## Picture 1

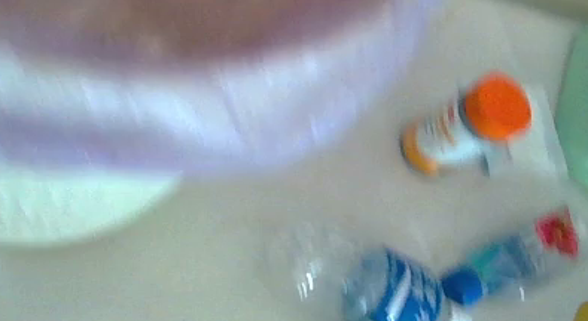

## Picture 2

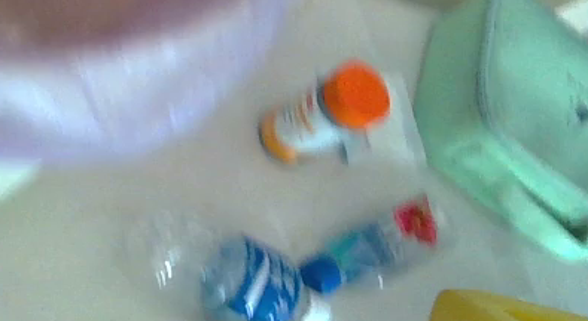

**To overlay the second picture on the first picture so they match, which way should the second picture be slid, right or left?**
right

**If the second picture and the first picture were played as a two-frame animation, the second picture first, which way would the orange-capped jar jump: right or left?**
right

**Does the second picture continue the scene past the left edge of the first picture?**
no

